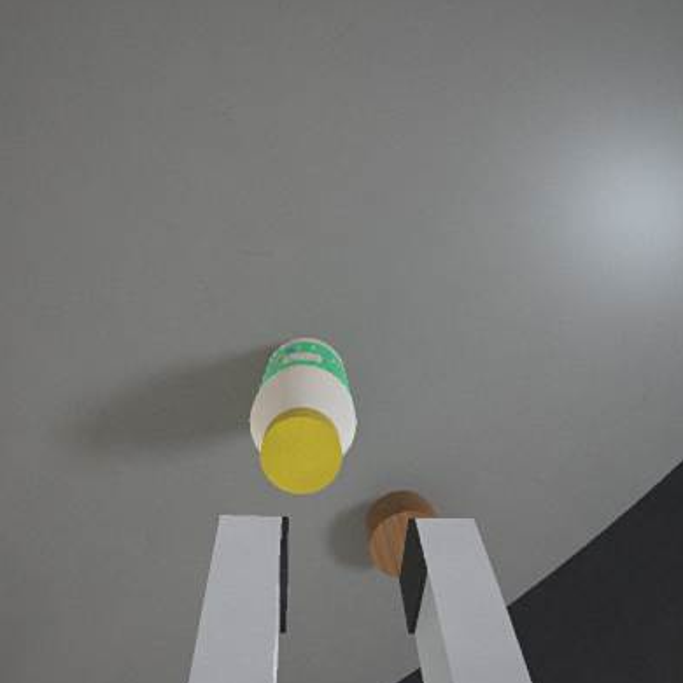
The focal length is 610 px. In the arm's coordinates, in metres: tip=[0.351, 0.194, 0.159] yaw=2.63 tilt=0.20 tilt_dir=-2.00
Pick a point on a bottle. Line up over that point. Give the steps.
Bottle: pixel (302, 429)
Going straight down, the gripper lands at: (329, 389)
Gap right in the picture ≈ -0.011 m
Gap up in the picture ≈ -0.007 m
Picture right, in the arm's axes = (cos(yaw), sin(yaw)) = (cos(2.63), sin(2.63)) = (-0.872, 0.490)
Picture up, in the arm's axes = (-sin(yaw), cos(yaw)) = (-0.490, -0.872)
Move = gap right × picture right + gap up × picture up = -0.011 × (-0.872, 0.490) + (-0.007) × (-0.490, -0.872) = (0.013, 0.001) m
New position = tip + move = (0.351, 0.194) + (0.013, 0.001) = (0.364, 0.195) m
Length of the move = √(0.013² + 0.001²) = 0.013 m
Already lined up (within 0.02 m)? 0.013 < 0.02, so yes
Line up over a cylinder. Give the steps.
Cylinder: pixel (391, 528)
Going straight down, the gripper lands at: (329, 389)
Gap right in the picture ≈ 0.040 m
Gap up in the picture ≈ -0.098 m
Picture right, in the arm's axes = (cos(yaw), sin(yaw)) = (cos(2.63), sin(2.63)) = (-0.872, 0.490)
Picture up, in the arm's axes = (-sin(yaw), cos(yaw)) = (-0.490, -0.872)
Move = gap right × picture right + gap up × picture up = 0.040 × (-0.872, 0.490) + (-0.098) × (-0.490, -0.872) = (0.013, 0.105) m
New position = tip + move = (0.351, 0.194) + (0.013, 0.105) = (0.364, 0.299) m
Length of the move = √(0.013² + 0.105²) = 0.106 m
Already lined up (within 0.02 m)? 0.106 ≥ 0.02, so no
